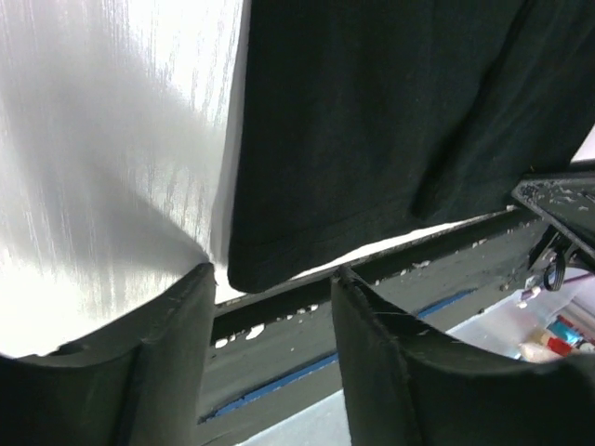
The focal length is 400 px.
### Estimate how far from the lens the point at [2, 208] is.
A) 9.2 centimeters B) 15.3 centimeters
A

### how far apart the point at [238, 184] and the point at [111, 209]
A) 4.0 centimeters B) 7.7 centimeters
A

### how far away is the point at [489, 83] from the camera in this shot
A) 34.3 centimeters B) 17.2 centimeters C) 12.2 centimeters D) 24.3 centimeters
B

